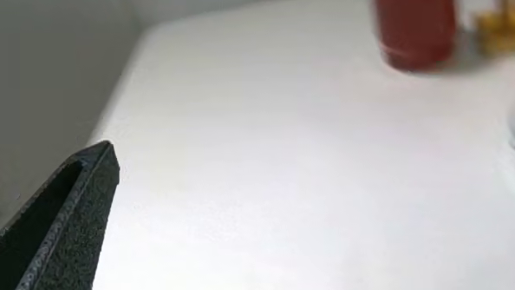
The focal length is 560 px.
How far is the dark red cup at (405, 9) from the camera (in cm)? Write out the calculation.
Actual span ≈ 6.8 cm
Endpoints: (375, 10), (455, 8)
Apparent span = √((455 - 375)² + (10 - 8)²) = 80 px
Depth = focal length · actual span / apparent span = 560 · 6.8 / 80 = 47.6 cm
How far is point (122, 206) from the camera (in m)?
0.479
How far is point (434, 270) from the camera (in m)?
0.354
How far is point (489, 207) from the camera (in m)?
0.379
